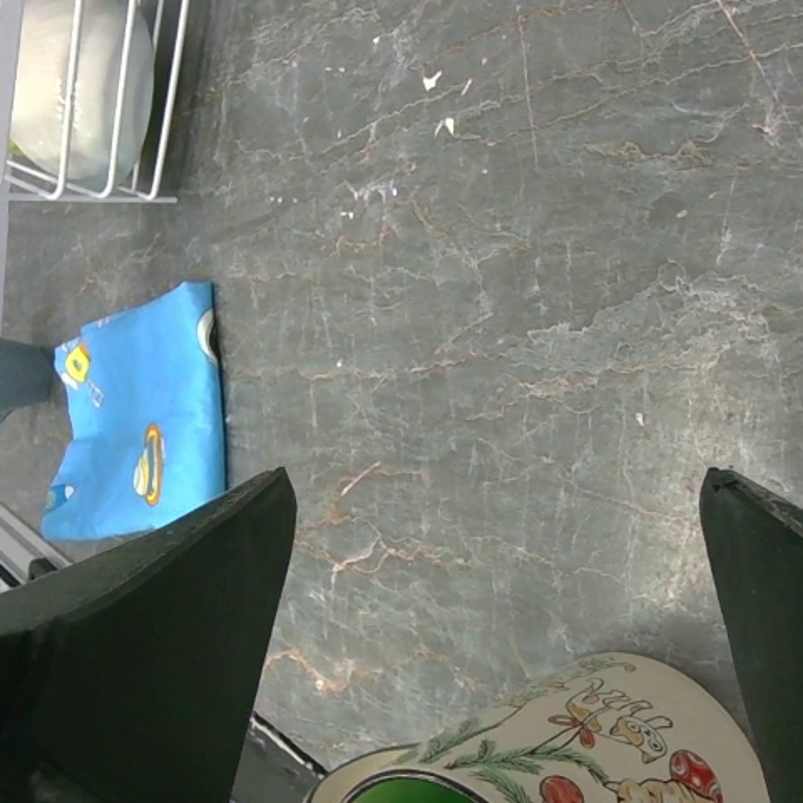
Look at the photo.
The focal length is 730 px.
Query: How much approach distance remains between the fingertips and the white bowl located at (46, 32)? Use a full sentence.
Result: In the gripper's forward direction, the gap from the tips to the white bowl measures 12.8 inches.
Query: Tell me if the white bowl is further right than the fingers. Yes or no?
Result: no
